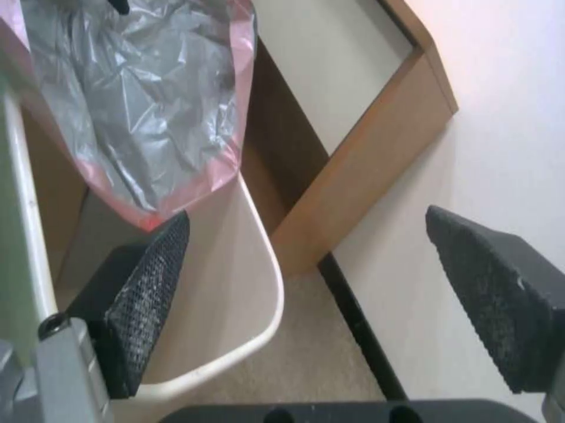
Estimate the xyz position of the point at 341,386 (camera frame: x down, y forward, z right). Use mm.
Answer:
(297, 635, 130)

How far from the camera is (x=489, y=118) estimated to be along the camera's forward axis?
0.57 meters

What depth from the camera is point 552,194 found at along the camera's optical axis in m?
0.52

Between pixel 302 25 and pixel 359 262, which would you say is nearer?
pixel 302 25

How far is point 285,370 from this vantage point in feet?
1.83

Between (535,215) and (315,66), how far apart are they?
0.48 meters

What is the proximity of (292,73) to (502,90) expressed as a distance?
17.13 inches

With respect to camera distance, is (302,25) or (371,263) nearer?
(302,25)

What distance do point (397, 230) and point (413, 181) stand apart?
95 millimetres

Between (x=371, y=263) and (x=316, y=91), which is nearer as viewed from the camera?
(x=316, y=91)

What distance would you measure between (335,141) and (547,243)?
45.2 centimetres

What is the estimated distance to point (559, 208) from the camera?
516 millimetres

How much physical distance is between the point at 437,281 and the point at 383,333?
167 mm

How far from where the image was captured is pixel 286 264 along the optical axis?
604 mm

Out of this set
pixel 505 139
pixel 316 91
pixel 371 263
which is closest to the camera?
pixel 316 91

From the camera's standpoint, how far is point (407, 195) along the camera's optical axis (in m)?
0.67

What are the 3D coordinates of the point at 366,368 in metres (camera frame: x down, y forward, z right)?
(0.306, 0.729, 0.214)

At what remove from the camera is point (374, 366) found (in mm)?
733

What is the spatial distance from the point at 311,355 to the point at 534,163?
0.52 m

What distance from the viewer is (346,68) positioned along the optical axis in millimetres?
399

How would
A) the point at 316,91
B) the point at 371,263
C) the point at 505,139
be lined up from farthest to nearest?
the point at 371,263
the point at 505,139
the point at 316,91

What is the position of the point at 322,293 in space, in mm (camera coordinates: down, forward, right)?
(167, 761, 106)

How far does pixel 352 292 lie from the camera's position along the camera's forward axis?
76.4 centimetres
